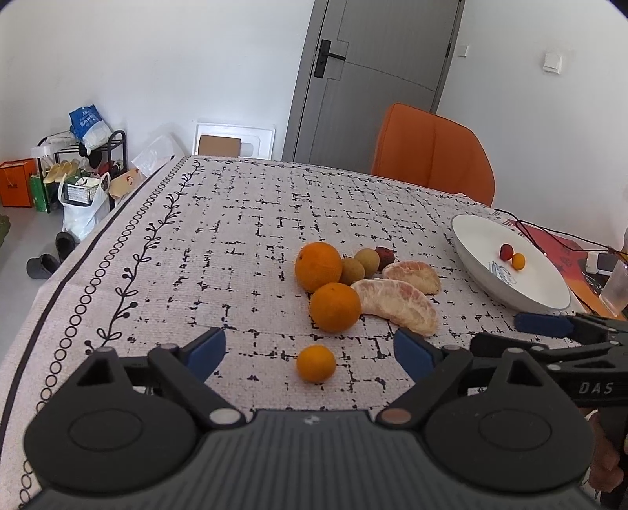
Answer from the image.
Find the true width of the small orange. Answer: 25 millimeters
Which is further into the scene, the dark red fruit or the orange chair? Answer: The orange chair
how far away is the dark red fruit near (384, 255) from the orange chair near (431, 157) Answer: 700 millimeters
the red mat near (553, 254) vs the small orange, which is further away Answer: The red mat
